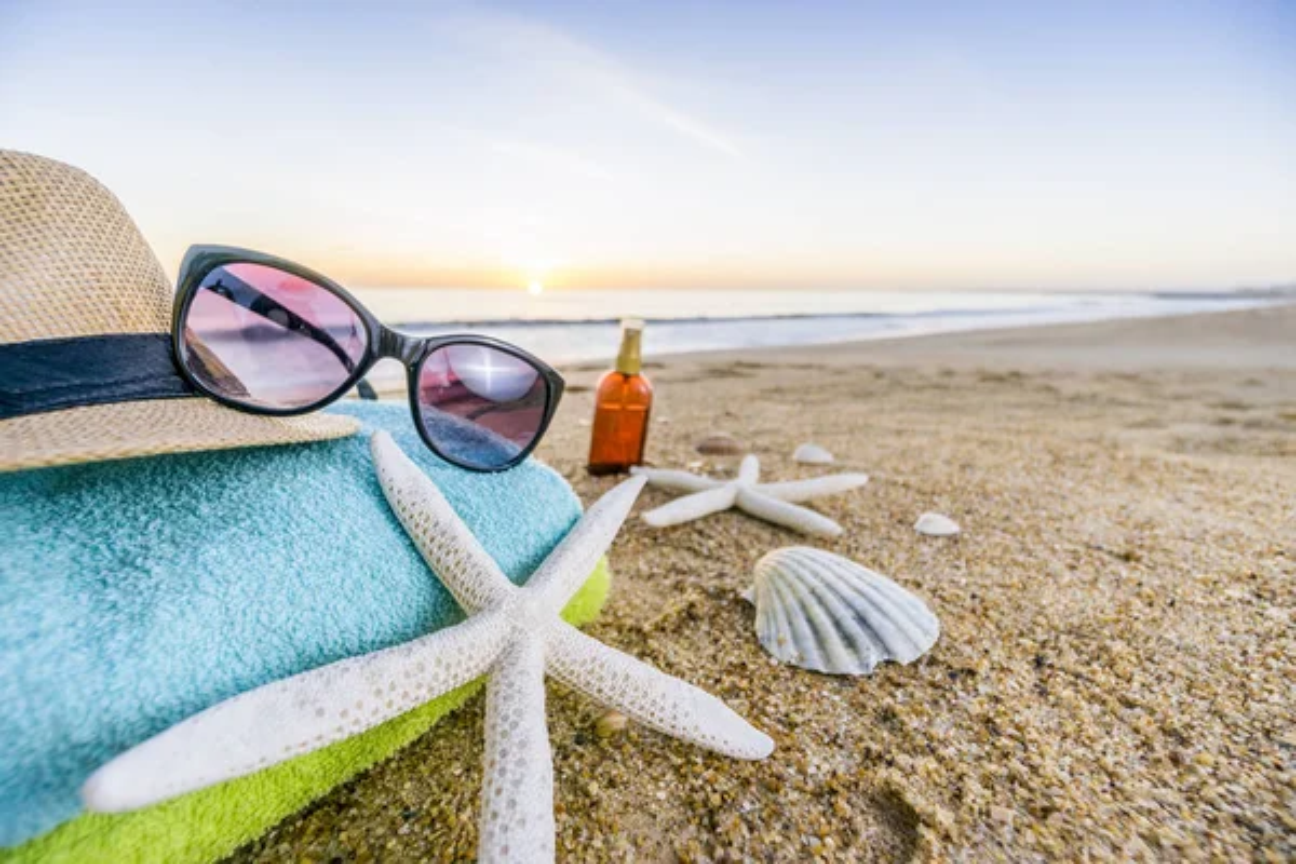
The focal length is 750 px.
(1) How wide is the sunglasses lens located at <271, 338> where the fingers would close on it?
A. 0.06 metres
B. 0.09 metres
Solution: A
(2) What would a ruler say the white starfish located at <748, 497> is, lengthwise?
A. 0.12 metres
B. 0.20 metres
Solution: A
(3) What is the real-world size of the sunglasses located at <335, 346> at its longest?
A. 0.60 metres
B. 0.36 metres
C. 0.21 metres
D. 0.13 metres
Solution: D
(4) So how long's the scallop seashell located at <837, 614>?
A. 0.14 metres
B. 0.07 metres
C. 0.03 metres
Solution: B
